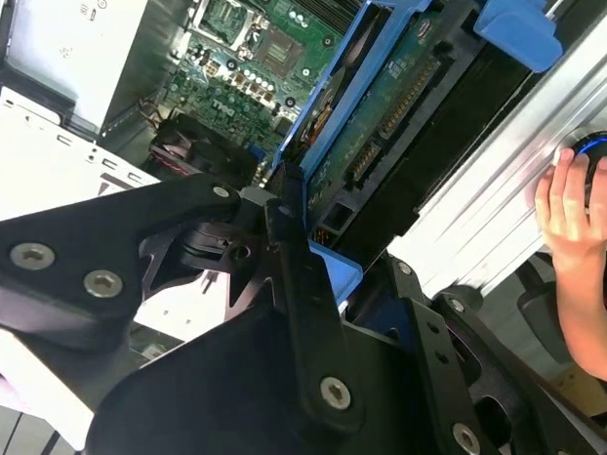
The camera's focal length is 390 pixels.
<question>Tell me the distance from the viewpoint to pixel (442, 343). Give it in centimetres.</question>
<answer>9.1</answer>
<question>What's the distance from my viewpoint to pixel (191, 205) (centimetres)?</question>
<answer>9.7</answer>
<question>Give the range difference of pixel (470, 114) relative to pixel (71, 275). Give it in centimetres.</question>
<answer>3.7</answer>
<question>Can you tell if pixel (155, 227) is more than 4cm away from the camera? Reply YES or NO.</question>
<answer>YES</answer>
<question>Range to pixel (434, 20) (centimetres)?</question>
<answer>10.5</answer>
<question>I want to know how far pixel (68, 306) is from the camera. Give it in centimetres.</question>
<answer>6.1</answer>
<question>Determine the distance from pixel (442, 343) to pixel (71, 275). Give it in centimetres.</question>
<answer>7.9</answer>
